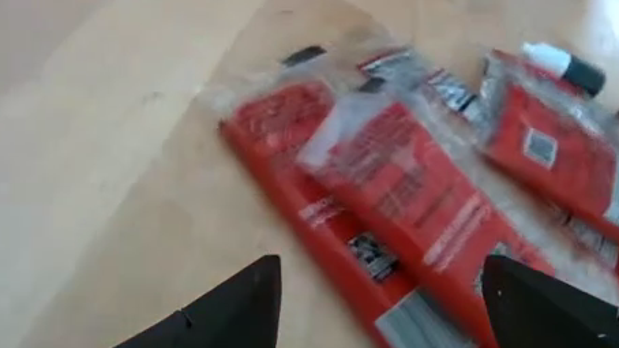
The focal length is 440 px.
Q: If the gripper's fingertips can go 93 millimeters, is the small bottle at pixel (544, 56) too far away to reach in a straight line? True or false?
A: True.
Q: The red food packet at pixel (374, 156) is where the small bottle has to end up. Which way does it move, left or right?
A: Left.
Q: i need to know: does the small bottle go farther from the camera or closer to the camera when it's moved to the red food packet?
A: Closer.
